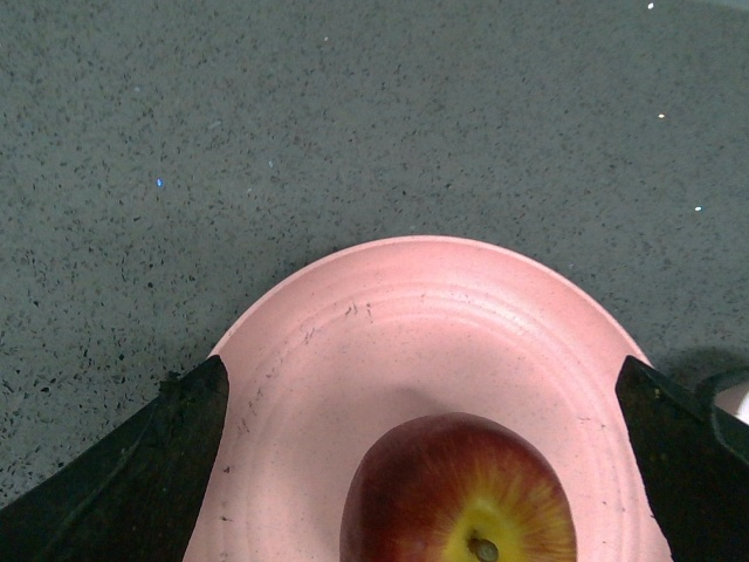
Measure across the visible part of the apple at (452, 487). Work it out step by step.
Real span ≈ 6.7 cm
Edges: (350, 487), (561, 487)
Span in pixels = 561 - 350 = 211 px
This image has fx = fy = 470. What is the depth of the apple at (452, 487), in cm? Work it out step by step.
Depth = focal length · real span / span in pixels = 470 · 6.7 / 211 = 14.9 cm
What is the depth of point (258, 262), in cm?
22.7
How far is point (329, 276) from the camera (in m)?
0.204
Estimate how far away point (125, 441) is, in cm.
7.3
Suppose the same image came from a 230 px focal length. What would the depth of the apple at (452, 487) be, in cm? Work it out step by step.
Depth = focal length · real span / span in pixels = 230 · 6.7 / 211 = 7.3 cm
